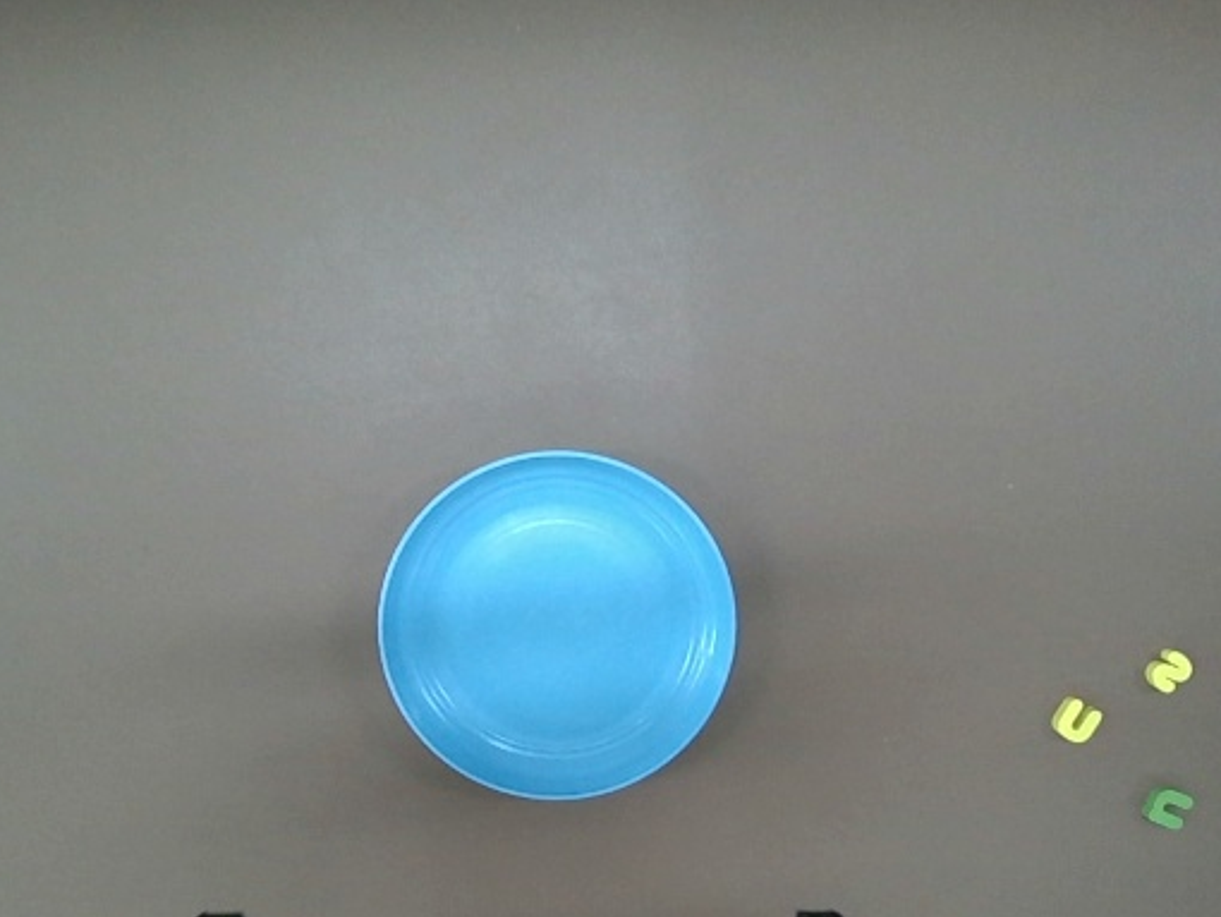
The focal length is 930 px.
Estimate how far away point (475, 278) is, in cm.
50.6
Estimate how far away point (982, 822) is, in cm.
57.2
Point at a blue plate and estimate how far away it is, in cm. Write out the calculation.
Position in the image: (556, 609)
Opposite edges: (379, 626), (733, 626)
Apparent size = 733 - 379 = 354 px
Actual size ≈ 19.7 cm
Depth = focal length × actual size / apparent size = 930 × 19.7 / 354 = 51.8 cm
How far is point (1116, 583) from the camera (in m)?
0.552
